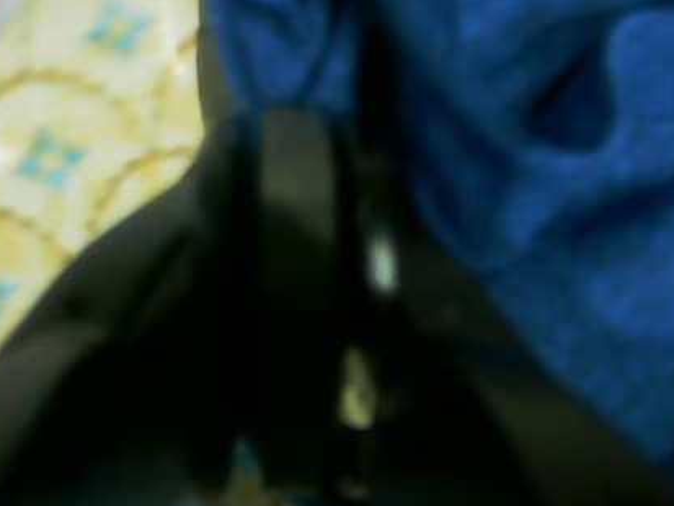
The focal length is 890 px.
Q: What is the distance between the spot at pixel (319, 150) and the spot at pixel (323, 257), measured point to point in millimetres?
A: About 15 mm, straight-line.
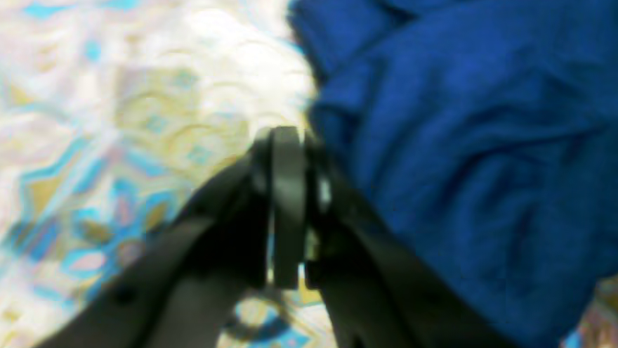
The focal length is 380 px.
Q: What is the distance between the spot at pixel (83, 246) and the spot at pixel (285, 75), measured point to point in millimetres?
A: About 137 mm, straight-line.
